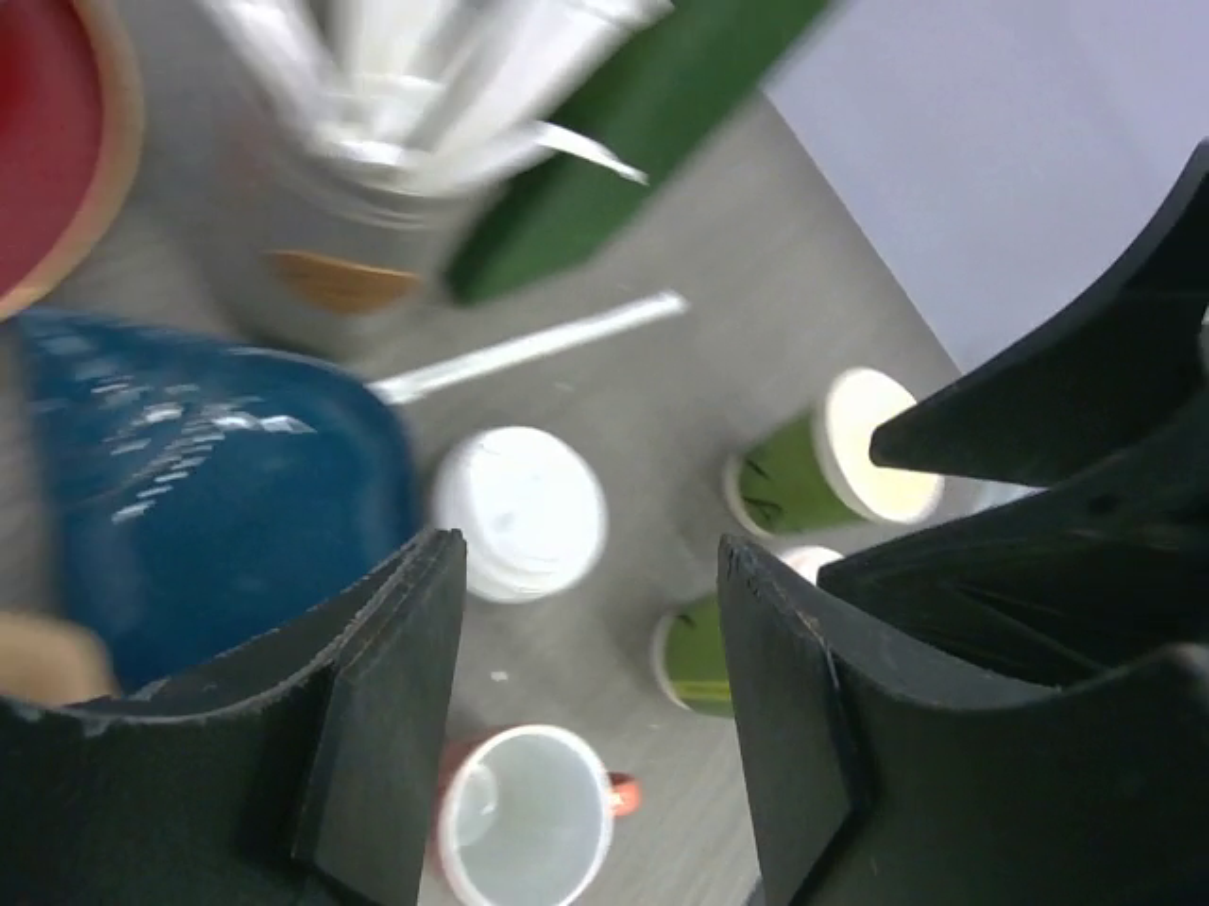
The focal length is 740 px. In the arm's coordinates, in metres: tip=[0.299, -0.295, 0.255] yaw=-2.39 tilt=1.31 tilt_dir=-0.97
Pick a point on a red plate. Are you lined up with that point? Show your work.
Red plate: pixel (68, 85)
Where the gripper would land if lowered vertically: (343, 670)
Gap right in the picture ≈ -0.163 m
Gap up in the picture ≈ 0.255 m
Picture right, in the arm's axes = (cos(yaw), sin(yaw)) = (cos(-2.39), sin(-2.39)) = (-0.731, -0.683)
Picture up, in the arm's axes = (-sin(yaw), cos(yaw)) = (0.683, -0.731)
Move = gap right * picture right + gap up * picture up = -0.163 * (-0.731, -0.683) + 0.255 * (0.683, -0.731) = (0.293, -0.075) m
New position = tip + move = (0.299, -0.295) + (0.293, -0.075) = (0.592, -0.370) m
Distance to move = sqrt(0.293^2 + (-0.075)^2) = 0.302 m
Lined up (within 0.02 m)? 0.302 >= 0.02, so no
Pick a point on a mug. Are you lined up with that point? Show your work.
Mug: pixel (531, 801)
Where the gripper would land if lowered vertically: (343, 670)
Gap right in the picture ≈ 0.078 m
Gap up in the picture ≈ -0.055 m
Picture right, in the arm's axes = (cos(yaw), sin(yaw)) = (cos(-2.39), sin(-2.39)) = (-0.731, -0.683)
Picture up, in the arm's axes = (-sin(yaw), cos(yaw)) = (0.683, -0.731)
Move = gap right * picture right + gap up * picture up = 0.078 * (-0.731, -0.683) + (-0.055) * (0.683, -0.731) = (-0.095, -0.013) m
New position = tip + move = (0.299, -0.295) + (-0.095, -0.013) = (0.204, -0.308) m
Distance to move = sqrt((-0.095)^2 + (-0.013)^2) = 0.096 m
Lined up (within 0.02 m)? 0.096 >= 0.02, so no
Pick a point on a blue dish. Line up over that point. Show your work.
Blue dish: pixel (233, 482)
Where the gripper would land if lowered vertically: (343, 670)
Gap right in the picture ≈ -0.061 m
Gap up in the picture ≈ 0.074 m
Picture right, in the arm's axes = (cos(yaw), sin(yaw)) = (cos(-2.39), sin(-2.39)) = (-0.731, -0.683)
Picture up, in the arm's axes = (-sin(yaw), cos(yaw)) = (0.683, -0.731)
Move = gap right * picture right + gap up * picture up = -0.061 * (-0.731, -0.683) + 0.074 * (0.683, -0.731) = (0.095, -0.012) m
New position = tip + move = (0.299, -0.295) + (0.095, -0.012) = (0.394, -0.307) m
Distance to move = sqrt(0.095^2 + (-0.012)^2) = 0.096 m
Lined up before moving (within 0.02 m)? 0.096 >= 0.02, so no
